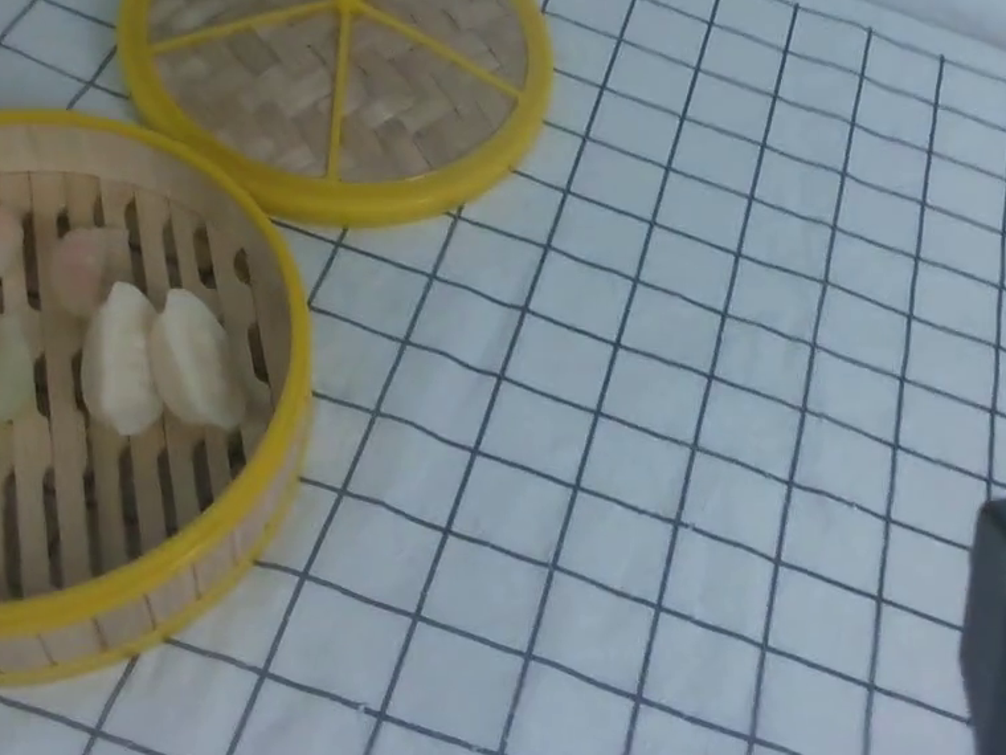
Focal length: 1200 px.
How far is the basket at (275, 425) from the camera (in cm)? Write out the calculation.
Physical size ≈ 22.9 cm
Opposite edges: (8, 110), (8, 685)
Size in the image = 685 - 110 = 575 px
Distance from the camera = focal length * physical size / size in the image = 1200 * 22.9 / 575 = 47.8 cm
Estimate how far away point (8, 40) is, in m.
0.605
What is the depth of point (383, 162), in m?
0.579
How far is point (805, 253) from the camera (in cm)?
63.8
